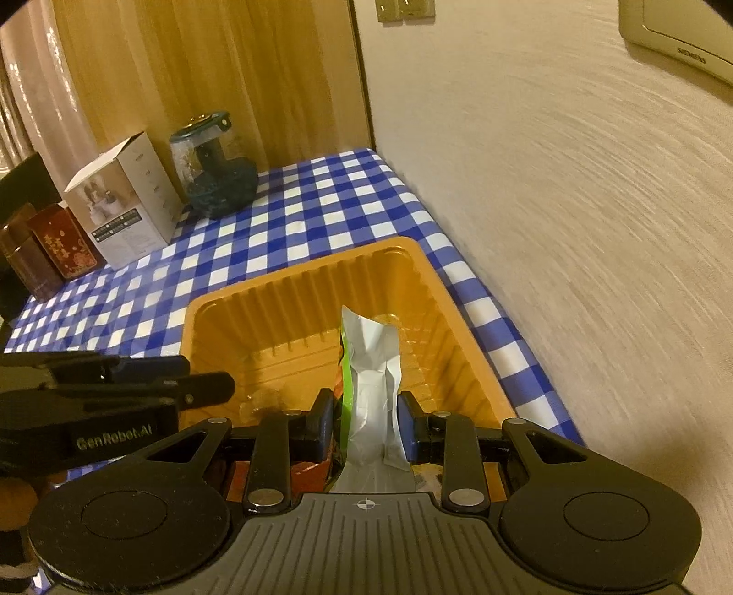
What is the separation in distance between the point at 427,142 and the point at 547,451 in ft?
1.211

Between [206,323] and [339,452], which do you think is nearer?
[339,452]

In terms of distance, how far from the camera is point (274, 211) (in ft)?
1.607

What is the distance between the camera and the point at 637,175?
113mm

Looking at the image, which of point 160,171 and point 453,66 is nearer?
point 453,66

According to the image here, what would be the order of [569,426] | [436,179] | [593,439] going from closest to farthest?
[593,439] < [569,426] < [436,179]

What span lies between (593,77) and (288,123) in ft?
1.770

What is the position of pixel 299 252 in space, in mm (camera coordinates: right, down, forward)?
(-81, -78, 409)

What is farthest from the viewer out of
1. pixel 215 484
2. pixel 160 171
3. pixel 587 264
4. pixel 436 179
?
pixel 160 171

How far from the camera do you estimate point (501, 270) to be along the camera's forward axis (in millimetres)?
290

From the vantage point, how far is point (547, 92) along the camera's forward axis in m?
0.149

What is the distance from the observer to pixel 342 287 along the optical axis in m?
0.298

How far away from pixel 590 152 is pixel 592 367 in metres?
0.136

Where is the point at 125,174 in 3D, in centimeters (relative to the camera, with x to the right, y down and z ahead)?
(-35.4, -20.9, 37.9)

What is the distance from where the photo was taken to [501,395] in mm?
184

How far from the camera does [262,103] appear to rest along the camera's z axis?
48.9 cm

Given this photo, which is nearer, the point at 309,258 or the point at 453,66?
the point at 453,66

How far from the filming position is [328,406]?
0.115 meters

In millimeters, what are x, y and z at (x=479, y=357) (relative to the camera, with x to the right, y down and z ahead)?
(70, 25, 204)

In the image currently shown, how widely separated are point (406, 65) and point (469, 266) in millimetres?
255

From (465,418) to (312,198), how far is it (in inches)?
18.45

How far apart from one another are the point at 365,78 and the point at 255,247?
36.8 cm

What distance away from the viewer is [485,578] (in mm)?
37
